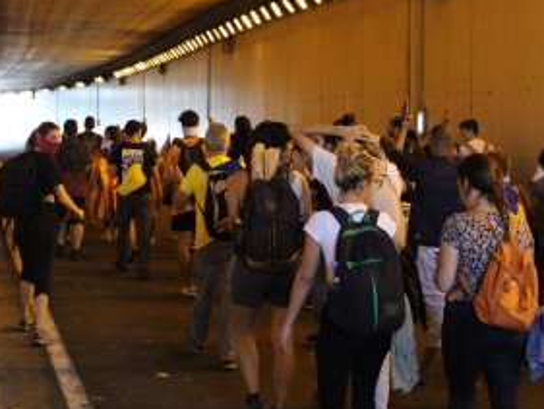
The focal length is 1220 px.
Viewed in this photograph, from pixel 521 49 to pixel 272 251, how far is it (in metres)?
9.46

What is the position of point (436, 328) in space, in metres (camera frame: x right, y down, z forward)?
(1.32, 0.99, 9.82)

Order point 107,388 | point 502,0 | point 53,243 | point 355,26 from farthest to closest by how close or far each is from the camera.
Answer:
point 355,26 → point 502,0 → point 53,243 → point 107,388

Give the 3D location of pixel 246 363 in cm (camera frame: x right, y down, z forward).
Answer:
(-17, 105, 813)

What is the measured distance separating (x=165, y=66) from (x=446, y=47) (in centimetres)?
2447

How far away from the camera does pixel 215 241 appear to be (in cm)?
1010

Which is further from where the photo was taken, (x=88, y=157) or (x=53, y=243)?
(x=88, y=157)

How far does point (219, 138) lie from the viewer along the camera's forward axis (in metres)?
10.4

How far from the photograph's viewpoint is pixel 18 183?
10845 millimetres

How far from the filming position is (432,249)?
384 inches

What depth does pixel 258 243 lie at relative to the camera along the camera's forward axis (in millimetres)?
7949

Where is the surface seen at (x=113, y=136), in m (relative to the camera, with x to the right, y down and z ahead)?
(-2.41, -1.03, 18.45)

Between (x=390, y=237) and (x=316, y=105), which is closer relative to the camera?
(x=390, y=237)

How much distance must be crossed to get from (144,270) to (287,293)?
25.4 ft

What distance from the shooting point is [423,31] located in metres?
19.6

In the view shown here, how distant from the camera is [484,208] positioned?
21.1 feet

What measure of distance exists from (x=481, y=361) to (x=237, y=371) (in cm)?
382

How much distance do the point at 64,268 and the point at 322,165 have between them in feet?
31.7

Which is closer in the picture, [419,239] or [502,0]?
[419,239]

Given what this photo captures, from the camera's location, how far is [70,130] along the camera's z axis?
57.1 feet

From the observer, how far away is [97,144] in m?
20.7

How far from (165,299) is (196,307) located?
12.1ft

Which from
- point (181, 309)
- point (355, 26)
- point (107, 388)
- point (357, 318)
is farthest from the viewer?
point (355, 26)
